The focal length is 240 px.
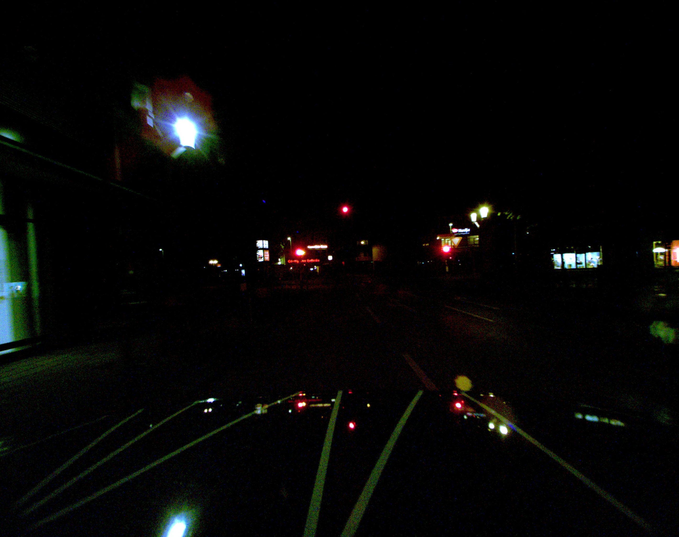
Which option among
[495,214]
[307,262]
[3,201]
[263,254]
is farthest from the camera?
[307,262]

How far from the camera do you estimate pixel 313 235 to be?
177 feet

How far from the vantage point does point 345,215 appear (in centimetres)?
1855

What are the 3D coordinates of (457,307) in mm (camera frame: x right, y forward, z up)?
(4673, 9549, -1474)

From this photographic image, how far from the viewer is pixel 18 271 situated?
4.72m

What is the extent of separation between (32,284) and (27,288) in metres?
0.13

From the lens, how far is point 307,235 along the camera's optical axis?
53681mm

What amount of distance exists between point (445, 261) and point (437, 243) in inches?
334

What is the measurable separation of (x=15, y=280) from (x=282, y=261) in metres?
48.1

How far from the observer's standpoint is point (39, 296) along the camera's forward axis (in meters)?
4.94

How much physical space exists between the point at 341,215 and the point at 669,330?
52.8 feet

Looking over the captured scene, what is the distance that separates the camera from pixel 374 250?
61602 millimetres

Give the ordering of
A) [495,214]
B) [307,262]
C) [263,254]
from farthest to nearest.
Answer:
[307,262], [495,214], [263,254]

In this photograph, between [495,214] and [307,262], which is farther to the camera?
[307,262]

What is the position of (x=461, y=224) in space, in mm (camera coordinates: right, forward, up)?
(20656, 40663, 7900)

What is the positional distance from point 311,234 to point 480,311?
157ft

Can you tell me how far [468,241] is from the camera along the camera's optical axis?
40362 mm

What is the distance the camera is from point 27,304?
4768mm

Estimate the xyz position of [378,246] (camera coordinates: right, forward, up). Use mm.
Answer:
(9438, 59528, 6268)

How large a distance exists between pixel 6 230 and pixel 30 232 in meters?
0.40

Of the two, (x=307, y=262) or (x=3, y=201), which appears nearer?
(x=3, y=201)

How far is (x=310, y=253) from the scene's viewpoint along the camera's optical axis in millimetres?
53854
